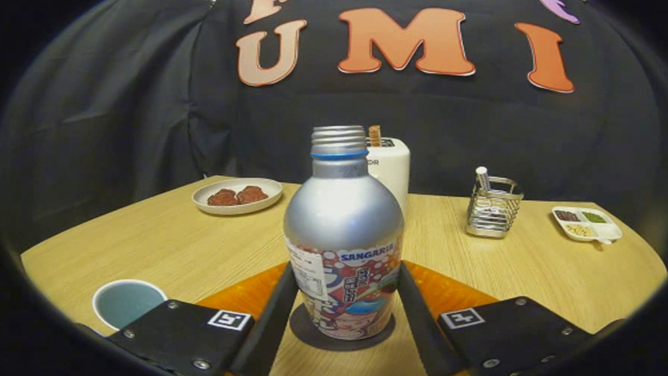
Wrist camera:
| farther from lens, point column 330, row 248 or point column 178, row 279 | point column 178, row 279 |
| farther item, point column 322, row 10 vs the bottle @ column 343, row 240 | point column 322, row 10 |
| farther object (point column 362, row 157 | point column 216, row 52) | point column 216, row 52 |
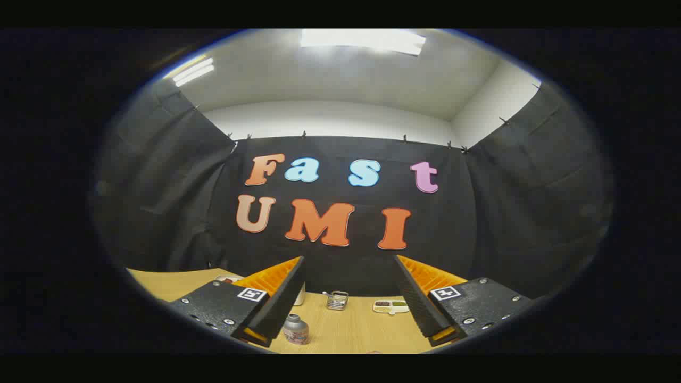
| farther item, point column 245, row 148 vs point column 251, row 231 | point column 245, row 148 |
